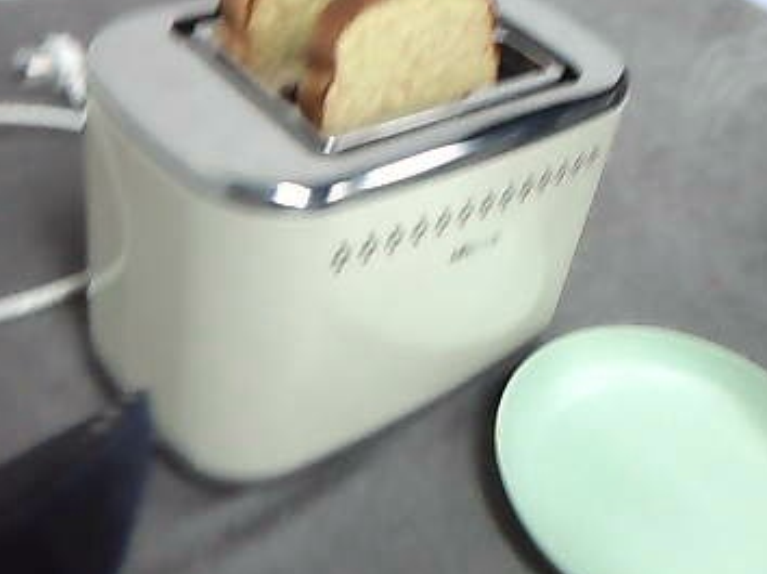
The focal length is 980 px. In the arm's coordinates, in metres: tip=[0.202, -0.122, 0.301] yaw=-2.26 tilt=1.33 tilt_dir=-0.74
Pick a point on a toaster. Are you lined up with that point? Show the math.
Toaster: pixel (341, 265)
Where the gripper would land if lowered straight down: below the picture
Offset right in the picture ≈ -0.030 m
Offset up in the picture ≈ 0.222 m
Picture right, in the arm's axes = (cos(yaw), sin(yaw)) = (cos(-2.26), sin(-2.26)) = (-0.636, -0.772)
Picture up, in the arm's axes = (-sin(yaw), cos(yaw)) = (0.772, -0.636)
Move = offset right * picture right + offset up * picture up = -0.030 * (-0.636, -0.772) + 0.222 * (0.772, -0.636) = (0.190, -0.118) m
New position = tip + move = (0.202, -0.122) + (0.190, -0.118) = (0.392, -0.240) m
Distance to move = sqrt(0.190^2 + (-0.118)^2) = 0.224 m
Lined up (within 0.02 m)? 0.224 >= 0.02, so no
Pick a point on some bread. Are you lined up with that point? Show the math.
Bread: pixel (406, 50)
Where the gripper would land if lowered straight down: below the picture
Offset right in the picture ≈ -0.018 m
Offset up in the picture ≈ 0.302 m
Picture right, in the arm's axes = (cos(yaw), sin(yaw)) = (cos(-2.26), sin(-2.26)) = (-0.636, -0.772)
Picture up, in the arm's axes = (-sin(yaw), cos(yaw)) = (0.772, -0.636)
Move = offset right * picture right + offset up * picture up = -0.018 * (-0.636, -0.772) + 0.302 * (0.772, -0.636) = (0.245, -0.178) m
New position = tip + move = (0.202, -0.122) + (0.245, -0.178) = (0.447, -0.300) m
Distance to move = sqrt(0.245^2 + (-0.178)^2) = 0.303 m
Lined up (within 0.02 m)? 0.303 >= 0.02, so no
